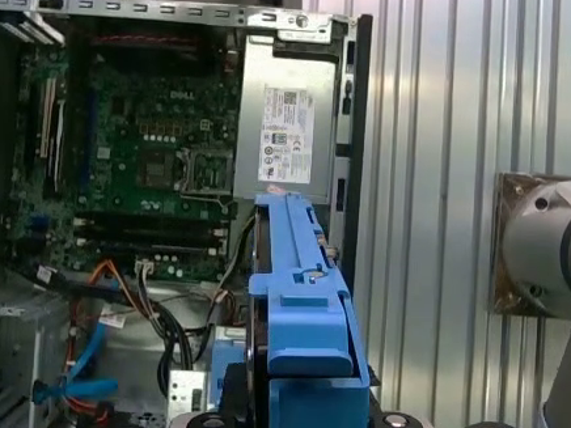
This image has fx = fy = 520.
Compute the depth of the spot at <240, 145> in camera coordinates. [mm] about 424 mm
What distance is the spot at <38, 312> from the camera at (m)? about 0.446 m
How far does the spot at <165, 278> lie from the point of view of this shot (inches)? about 21.9 in
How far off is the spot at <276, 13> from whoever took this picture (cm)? about 41.0 cm
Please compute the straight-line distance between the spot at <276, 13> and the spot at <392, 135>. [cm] about 23.6 cm
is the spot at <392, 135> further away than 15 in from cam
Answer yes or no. yes
